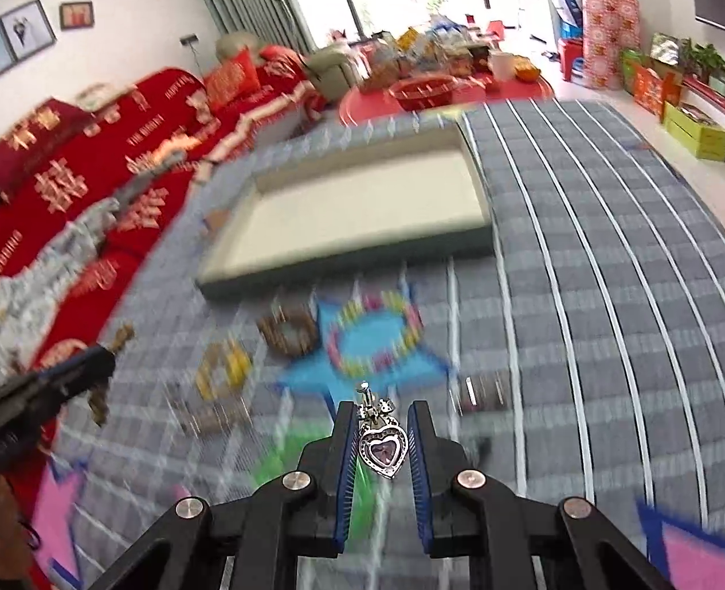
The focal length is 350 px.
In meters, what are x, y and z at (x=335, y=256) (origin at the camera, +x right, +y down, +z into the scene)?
(-0.022, -0.032, 0.291)

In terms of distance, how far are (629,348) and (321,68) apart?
2610mm

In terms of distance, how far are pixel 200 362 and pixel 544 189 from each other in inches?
14.62

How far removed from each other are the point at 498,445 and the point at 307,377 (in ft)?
0.464

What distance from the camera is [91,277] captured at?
2.819 feet

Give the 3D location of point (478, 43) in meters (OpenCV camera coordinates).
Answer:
(0.415, -0.954, 1.025)

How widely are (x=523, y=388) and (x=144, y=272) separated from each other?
53.7 centimetres

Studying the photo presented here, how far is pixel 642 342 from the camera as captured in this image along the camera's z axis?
17.9cm

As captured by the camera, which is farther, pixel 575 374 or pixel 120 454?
pixel 120 454

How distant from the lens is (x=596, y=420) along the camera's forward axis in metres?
0.162

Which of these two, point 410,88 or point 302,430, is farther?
point 410,88

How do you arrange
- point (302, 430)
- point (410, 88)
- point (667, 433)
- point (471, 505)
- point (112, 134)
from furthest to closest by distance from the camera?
point (112, 134) > point (410, 88) > point (302, 430) > point (667, 433) > point (471, 505)

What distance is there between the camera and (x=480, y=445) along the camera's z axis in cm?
17.9

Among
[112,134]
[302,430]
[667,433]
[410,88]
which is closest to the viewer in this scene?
[667,433]

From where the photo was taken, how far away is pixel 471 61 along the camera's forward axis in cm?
97.8

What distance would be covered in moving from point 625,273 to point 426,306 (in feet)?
0.535

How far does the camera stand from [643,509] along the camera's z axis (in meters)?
0.116

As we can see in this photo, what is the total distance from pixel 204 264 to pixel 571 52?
2814 mm

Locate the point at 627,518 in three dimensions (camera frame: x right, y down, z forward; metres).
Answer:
(0.140, 0.115, 0.118)

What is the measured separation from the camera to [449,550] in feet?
0.187

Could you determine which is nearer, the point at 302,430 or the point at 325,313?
the point at 302,430

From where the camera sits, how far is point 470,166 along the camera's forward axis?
1.134 feet

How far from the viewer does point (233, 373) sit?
26.8 cm
